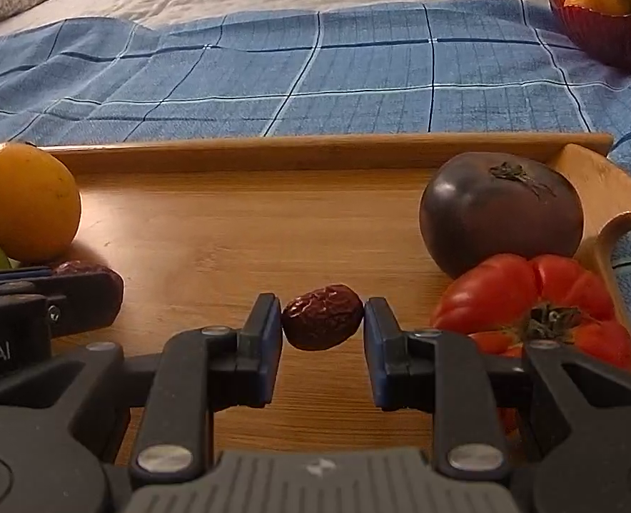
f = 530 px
The spot at pixel (322, 392) nearer to the lens than the spot at pixel (53, 59)?
Yes.
Is distance camera to the spot at pixel (559, 377) smaller than 39 millimeters?
No.
Does the spot at pixel (333, 80) lie beyond 780 millimeters of the camera?
No.
Straight-line distance, the spot at pixel (53, 59) to the spot at pixel (559, 377)? No need to be exact.
584 millimeters.
